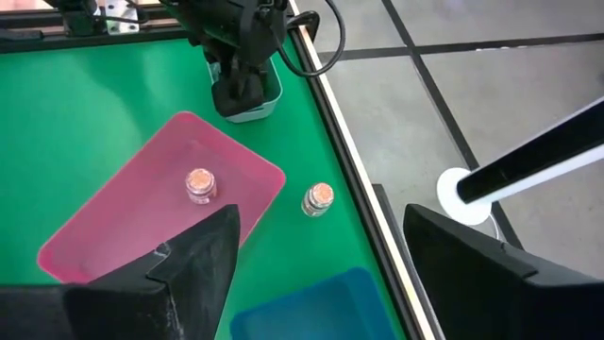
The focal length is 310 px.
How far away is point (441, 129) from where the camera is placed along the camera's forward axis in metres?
1.72

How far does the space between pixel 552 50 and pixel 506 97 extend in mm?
751

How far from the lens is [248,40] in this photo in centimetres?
28.4

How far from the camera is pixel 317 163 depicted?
1.715 feet

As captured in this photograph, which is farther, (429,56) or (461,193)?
(429,56)

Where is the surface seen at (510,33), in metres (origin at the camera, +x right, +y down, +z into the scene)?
(1.536, -0.987, 2.221)

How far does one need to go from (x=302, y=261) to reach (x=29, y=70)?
539 millimetres

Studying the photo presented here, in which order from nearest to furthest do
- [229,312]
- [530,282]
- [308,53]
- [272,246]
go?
[530,282]
[229,312]
[272,246]
[308,53]

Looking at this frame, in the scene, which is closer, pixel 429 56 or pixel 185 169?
pixel 185 169

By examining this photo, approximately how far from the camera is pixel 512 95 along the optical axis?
76.90 inches

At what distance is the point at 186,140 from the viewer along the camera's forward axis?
48.5 centimetres

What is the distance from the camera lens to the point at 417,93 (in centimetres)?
179.9

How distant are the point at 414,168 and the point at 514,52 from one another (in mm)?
1358

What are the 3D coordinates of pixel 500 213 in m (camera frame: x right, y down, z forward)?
(1.034, 0.234, 1.569)

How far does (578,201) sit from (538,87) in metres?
0.80

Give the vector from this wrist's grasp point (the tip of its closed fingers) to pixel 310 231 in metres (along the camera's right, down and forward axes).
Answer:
(0.006, 0.079, 0.364)

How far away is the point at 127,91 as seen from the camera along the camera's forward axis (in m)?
0.52

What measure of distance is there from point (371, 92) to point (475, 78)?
76.2 cm

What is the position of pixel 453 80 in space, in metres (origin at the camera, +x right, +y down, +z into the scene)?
(0.955, -0.547, 1.901)

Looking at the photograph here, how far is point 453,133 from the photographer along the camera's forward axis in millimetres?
1725

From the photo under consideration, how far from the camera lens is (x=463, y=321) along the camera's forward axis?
8.0 cm

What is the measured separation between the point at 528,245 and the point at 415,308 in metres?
1.47

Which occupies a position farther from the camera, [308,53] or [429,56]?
[429,56]

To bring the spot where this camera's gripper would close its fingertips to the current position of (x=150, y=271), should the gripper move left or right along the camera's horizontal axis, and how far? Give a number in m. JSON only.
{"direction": "left", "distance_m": 0.040}

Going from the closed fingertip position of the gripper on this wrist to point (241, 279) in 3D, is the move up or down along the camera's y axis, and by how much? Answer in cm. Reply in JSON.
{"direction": "down", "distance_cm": 13.6}

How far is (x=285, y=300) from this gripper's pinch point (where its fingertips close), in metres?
0.36

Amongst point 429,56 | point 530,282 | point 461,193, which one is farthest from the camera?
point 429,56
